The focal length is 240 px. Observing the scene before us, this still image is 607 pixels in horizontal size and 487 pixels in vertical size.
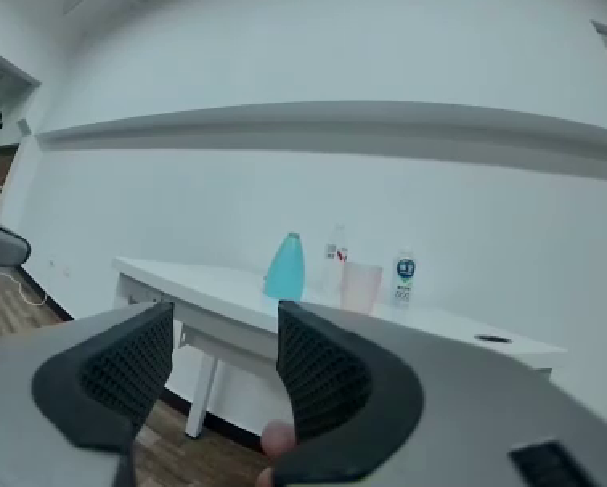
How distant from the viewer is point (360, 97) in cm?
85.5

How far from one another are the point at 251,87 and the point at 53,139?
2082 millimetres

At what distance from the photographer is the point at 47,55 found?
1028 millimetres

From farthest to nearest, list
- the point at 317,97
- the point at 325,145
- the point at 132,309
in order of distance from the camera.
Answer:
the point at 325,145
the point at 317,97
the point at 132,309

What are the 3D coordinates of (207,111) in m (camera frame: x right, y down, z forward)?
(-0.441, -0.633, 0.980)

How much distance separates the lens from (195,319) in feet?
1.32

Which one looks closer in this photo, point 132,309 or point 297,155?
point 132,309

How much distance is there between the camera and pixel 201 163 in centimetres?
109.0

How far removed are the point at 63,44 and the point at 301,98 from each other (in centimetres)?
287.6

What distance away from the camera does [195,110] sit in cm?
96.7

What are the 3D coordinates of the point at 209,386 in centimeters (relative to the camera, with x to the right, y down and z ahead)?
(-34.3, 60.4, 91.0)

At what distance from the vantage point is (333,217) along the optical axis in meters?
0.99

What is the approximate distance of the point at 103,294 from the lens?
110.1 cm

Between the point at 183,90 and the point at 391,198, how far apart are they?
1.14 metres

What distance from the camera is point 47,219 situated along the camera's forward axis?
4.082ft

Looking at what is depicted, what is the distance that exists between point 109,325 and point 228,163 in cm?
112.5

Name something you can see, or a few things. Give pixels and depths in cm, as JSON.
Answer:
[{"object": "small bottle", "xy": [403, 280], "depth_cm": 70.9}]

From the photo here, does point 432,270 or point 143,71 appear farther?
point 143,71
